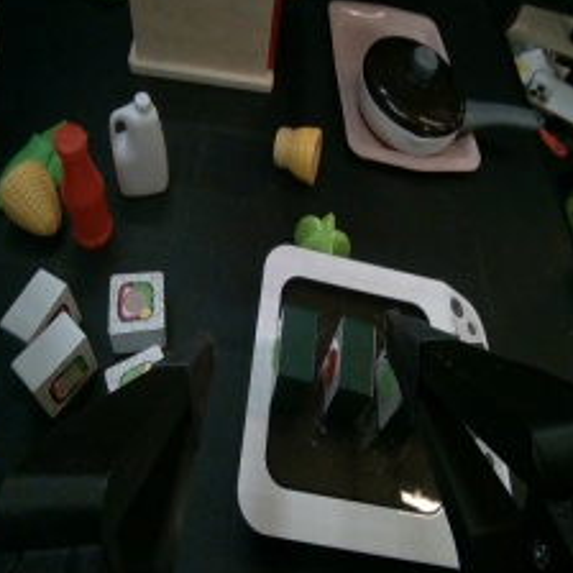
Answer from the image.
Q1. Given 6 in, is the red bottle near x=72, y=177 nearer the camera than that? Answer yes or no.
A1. no

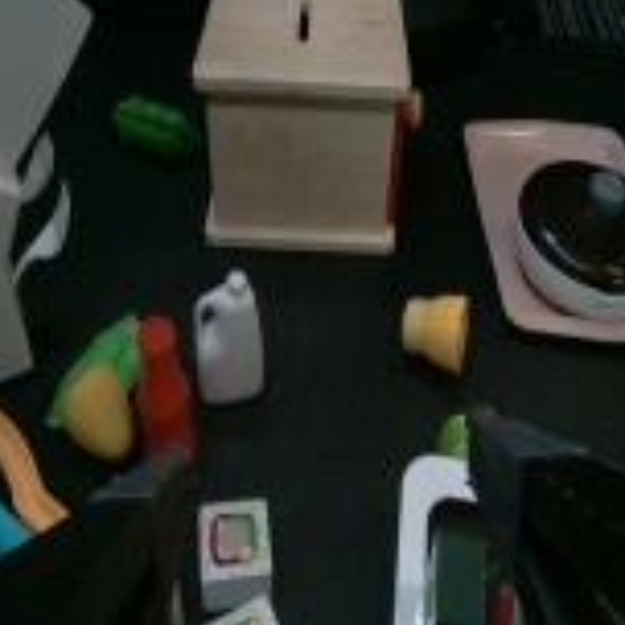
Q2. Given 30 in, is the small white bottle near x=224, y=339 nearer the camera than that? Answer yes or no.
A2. yes

